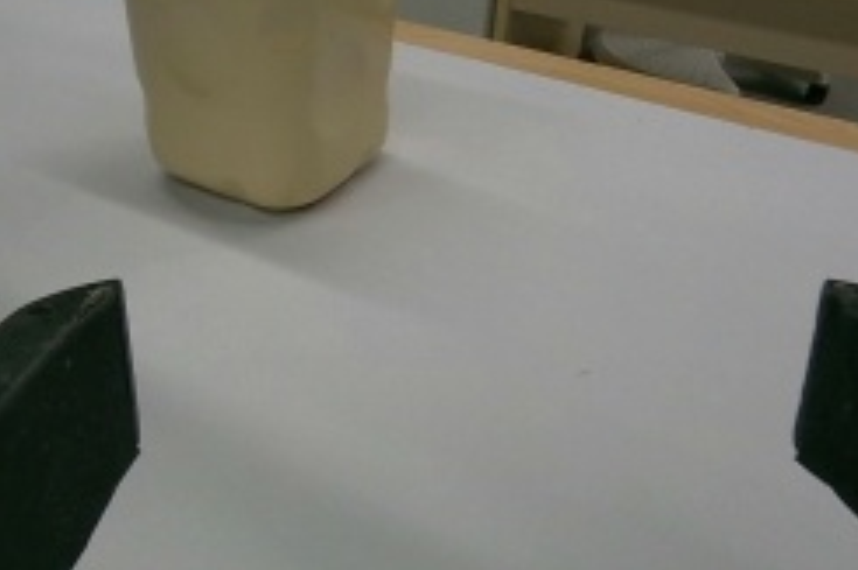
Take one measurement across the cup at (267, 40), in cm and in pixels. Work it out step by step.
Real span ≈ 9.8 cm
Edges: (131, 40), (390, 40)
Span in pixels = 390 − 131 = 259 px
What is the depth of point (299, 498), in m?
0.195
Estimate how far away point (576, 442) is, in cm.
21.3
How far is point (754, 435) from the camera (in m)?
0.217
